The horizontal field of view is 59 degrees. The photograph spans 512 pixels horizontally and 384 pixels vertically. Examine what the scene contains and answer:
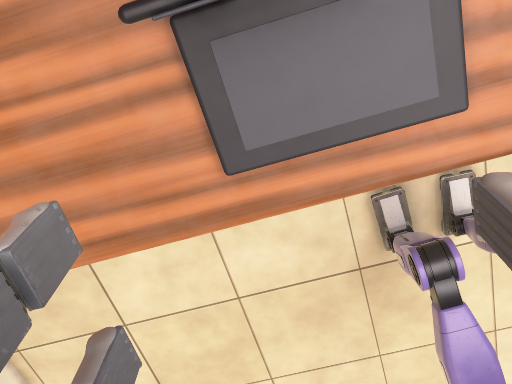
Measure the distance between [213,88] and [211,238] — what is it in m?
1.020

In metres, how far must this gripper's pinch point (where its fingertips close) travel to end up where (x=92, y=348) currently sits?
0.075

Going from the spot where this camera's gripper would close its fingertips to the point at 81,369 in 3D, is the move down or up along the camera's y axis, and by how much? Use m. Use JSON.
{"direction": "down", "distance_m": 0.040}

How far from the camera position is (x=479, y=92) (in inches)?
18.03

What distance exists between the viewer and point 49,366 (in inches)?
66.15

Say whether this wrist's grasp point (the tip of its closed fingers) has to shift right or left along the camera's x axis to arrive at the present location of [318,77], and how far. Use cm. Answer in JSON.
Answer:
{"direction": "right", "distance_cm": 5.2}

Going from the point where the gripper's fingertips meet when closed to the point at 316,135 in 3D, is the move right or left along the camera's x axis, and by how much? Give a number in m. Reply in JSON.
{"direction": "right", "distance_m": 0.054}

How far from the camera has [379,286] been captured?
1524 mm

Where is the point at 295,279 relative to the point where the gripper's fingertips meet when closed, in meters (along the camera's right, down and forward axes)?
(0.124, 0.273, 1.352)

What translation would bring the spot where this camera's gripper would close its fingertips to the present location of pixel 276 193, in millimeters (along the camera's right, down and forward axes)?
(15, -18, 356)

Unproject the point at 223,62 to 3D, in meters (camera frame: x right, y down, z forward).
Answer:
(-0.031, -0.122, 0.424)

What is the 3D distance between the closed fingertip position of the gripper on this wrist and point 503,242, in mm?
67

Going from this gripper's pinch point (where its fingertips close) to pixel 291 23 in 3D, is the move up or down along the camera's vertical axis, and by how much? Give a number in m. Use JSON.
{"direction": "up", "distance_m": 0.172}

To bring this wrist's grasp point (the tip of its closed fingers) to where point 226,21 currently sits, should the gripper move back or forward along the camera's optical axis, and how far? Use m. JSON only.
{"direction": "forward", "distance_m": 0.256}

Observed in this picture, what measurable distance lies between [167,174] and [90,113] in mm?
101

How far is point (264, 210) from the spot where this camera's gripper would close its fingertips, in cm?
36.7

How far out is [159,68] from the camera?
44.2cm

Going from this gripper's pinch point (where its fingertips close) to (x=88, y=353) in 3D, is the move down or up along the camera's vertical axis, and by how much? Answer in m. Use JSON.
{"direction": "down", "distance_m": 0.037}

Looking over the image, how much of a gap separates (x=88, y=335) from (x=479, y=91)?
154.5 centimetres

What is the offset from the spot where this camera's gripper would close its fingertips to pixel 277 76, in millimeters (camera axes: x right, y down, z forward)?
(13, -130, 278)
